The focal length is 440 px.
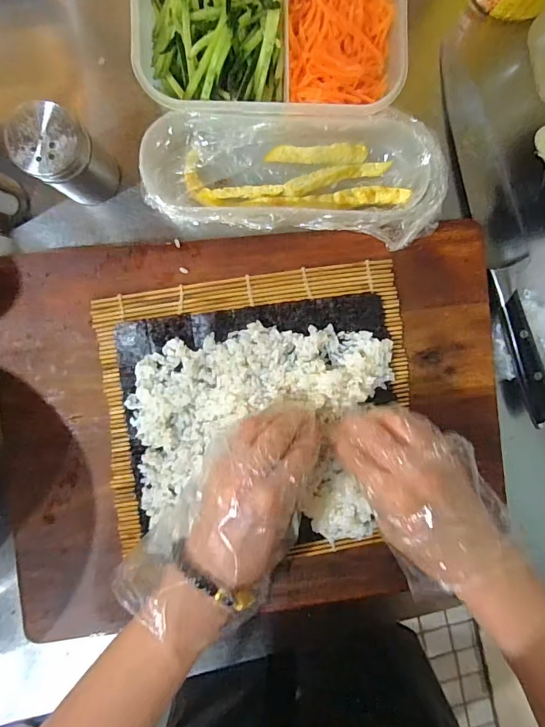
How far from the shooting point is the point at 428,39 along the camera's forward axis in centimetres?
38.8

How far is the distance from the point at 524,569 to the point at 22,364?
0.383 meters

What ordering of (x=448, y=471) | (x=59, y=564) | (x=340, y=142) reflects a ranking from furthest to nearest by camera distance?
1. (x=59, y=564)
2. (x=340, y=142)
3. (x=448, y=471)

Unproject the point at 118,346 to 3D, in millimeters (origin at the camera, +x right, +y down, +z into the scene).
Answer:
(-118, -15, 347)

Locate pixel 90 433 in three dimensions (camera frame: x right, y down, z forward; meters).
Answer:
(-0.140, 0.052, 0.359)

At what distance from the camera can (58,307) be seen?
0.345m

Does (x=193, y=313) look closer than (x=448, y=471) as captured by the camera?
No

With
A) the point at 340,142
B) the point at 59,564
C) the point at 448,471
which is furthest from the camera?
the point at 59,564

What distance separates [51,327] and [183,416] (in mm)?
122

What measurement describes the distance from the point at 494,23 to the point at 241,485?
1.438 feet

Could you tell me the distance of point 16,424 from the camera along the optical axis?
0.357 meters

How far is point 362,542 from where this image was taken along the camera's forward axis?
0.366 meters

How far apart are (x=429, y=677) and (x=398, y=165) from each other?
1.945 feet

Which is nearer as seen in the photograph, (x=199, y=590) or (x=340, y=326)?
(x=199, y=590)

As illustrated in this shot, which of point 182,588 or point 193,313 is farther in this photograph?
point 193,313

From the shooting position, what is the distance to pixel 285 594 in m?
0.368

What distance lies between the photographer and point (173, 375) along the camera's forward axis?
0.347 m

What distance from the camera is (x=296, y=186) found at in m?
0.345

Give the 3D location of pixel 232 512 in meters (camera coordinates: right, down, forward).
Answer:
(-0.024, 0.091, 0.286)

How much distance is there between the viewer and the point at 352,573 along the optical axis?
38.0 cm

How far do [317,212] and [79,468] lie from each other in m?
0.271

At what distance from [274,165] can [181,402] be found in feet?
0.680

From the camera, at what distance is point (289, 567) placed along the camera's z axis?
371mm
